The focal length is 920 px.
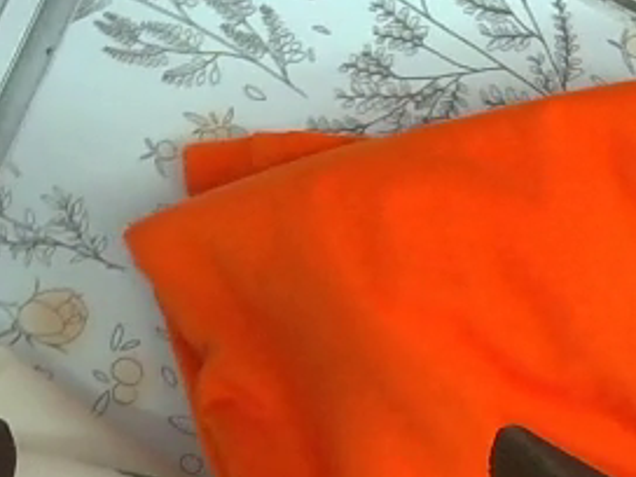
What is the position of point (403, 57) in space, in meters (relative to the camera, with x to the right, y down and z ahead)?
(0.025, -0.052, 0.278)

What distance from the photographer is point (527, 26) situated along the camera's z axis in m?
0.284

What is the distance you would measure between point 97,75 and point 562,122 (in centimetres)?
12.9

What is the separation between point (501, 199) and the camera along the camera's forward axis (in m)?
0.236

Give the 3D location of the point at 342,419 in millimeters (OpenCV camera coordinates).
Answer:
(6, 44, 218)

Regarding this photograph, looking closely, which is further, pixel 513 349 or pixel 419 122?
pixel 419 122

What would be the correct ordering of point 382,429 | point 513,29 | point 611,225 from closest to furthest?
point 382,429 → point 611,225 → point 513,29

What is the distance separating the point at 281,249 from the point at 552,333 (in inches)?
2.83

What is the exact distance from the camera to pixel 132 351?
25.9 centimetres

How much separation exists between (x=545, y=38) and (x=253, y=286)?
0.404ft

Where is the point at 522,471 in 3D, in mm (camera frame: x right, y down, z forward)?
(29, 34, 131)

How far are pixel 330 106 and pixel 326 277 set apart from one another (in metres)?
0.069

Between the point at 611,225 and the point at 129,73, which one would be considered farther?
the point at 129,73

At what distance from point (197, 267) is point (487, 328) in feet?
0.243

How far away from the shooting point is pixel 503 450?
143 mm

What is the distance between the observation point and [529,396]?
0.761 ft

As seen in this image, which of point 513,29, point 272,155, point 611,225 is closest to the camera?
point 611,225

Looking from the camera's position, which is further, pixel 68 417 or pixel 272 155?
pixel 272 155

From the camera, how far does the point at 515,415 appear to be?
8.95 inches

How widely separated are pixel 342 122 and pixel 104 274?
0.082m

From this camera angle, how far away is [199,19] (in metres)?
0.271

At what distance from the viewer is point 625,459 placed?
0.238 m

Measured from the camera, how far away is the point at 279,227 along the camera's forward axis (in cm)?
22.6
